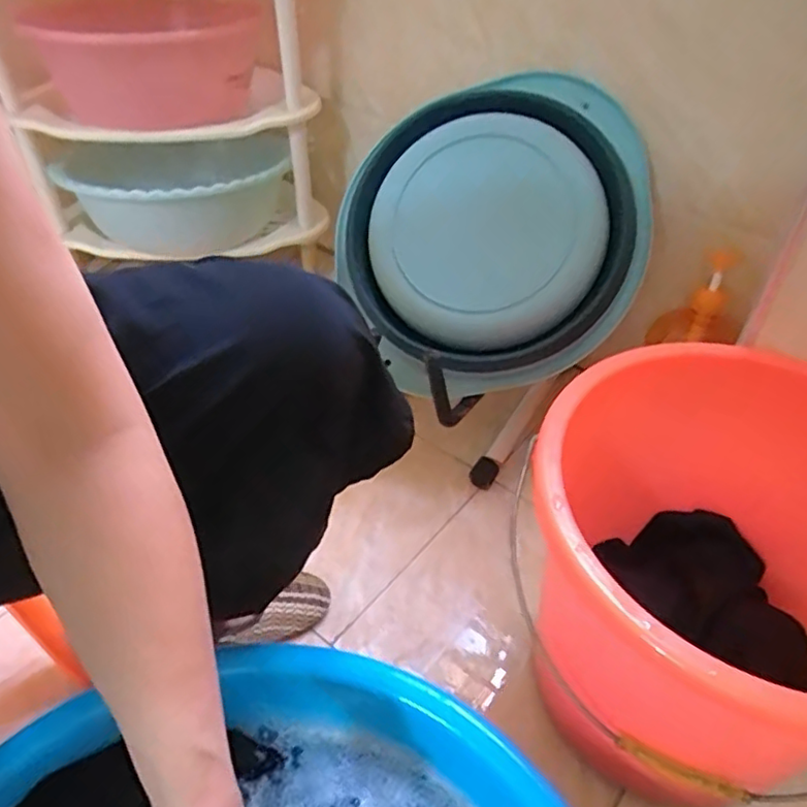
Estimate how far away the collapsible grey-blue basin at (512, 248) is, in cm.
75.9
